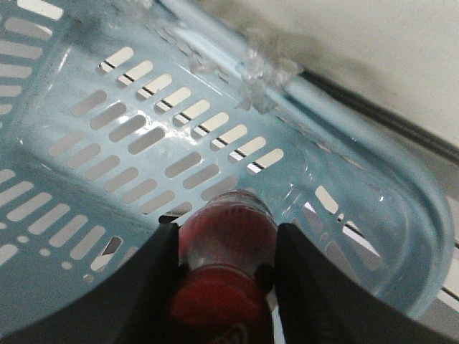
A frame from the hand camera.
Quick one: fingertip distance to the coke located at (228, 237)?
0.006 m
